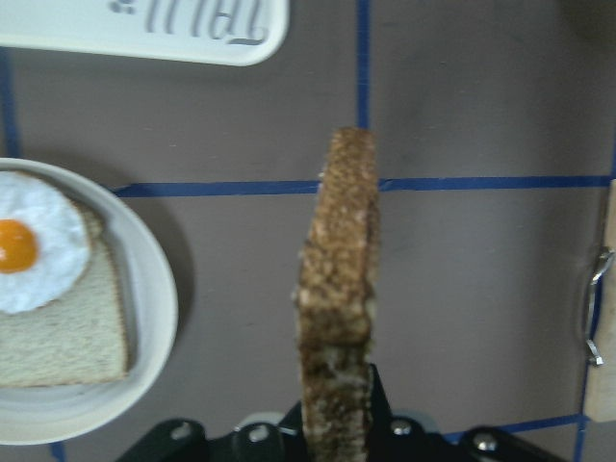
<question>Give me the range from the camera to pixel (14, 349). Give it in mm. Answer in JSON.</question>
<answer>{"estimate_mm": 304}</answer>
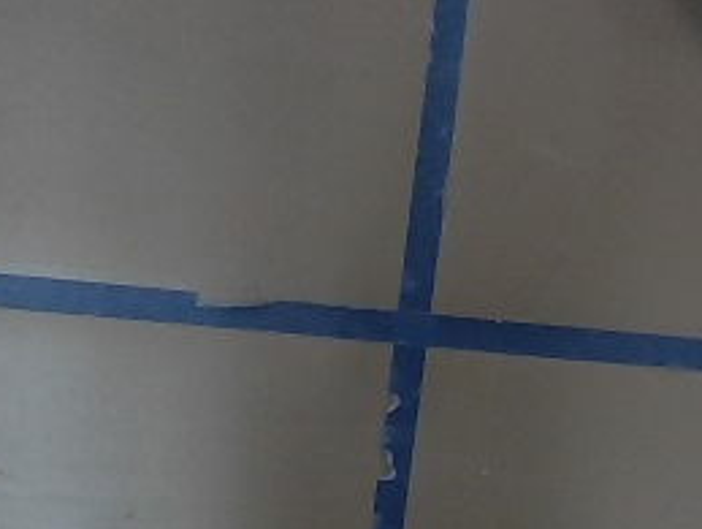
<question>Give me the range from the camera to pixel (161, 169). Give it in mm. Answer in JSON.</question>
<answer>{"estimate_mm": 368}</answer>
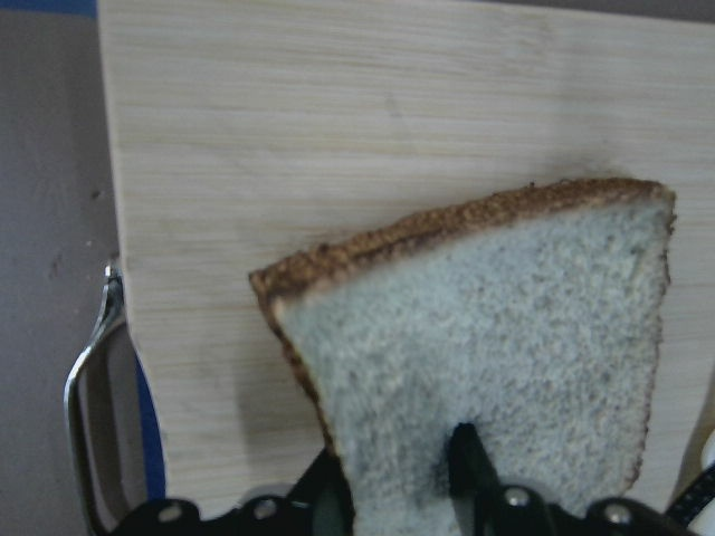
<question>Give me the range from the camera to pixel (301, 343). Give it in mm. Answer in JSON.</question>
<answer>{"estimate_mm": 114}</answer>
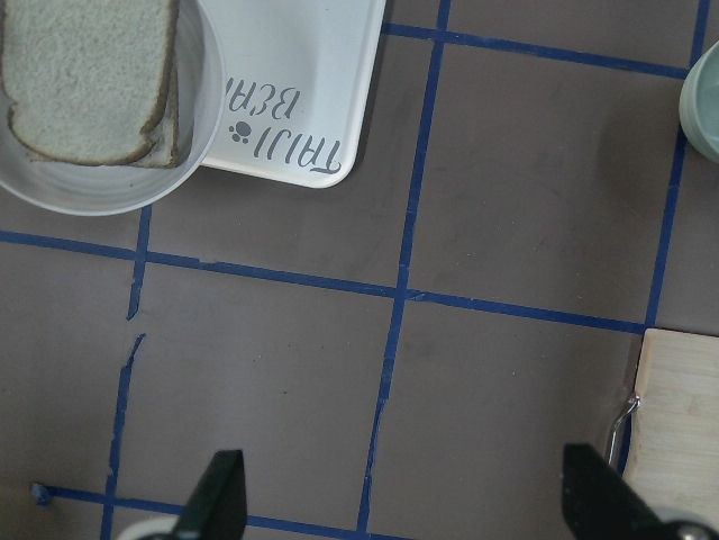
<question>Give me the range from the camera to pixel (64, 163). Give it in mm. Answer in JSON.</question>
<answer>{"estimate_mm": 416}</answer>
